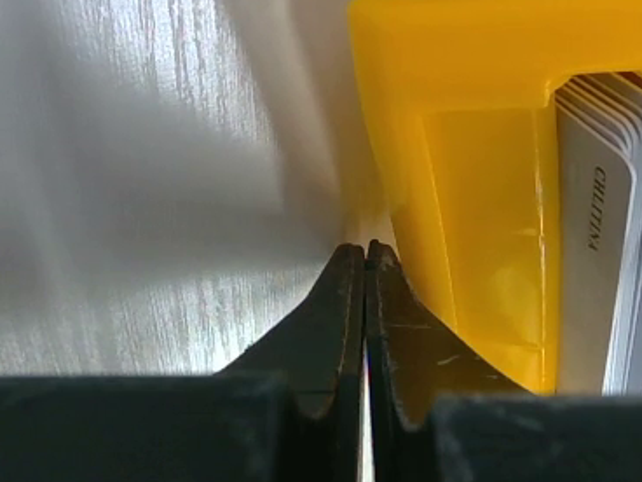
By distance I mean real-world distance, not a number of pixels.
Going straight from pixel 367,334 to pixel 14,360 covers 6.4 cm.
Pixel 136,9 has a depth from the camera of 10.0 cm.
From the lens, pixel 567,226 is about 11.6 cm away.
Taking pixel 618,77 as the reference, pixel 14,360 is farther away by 2.2 cm.
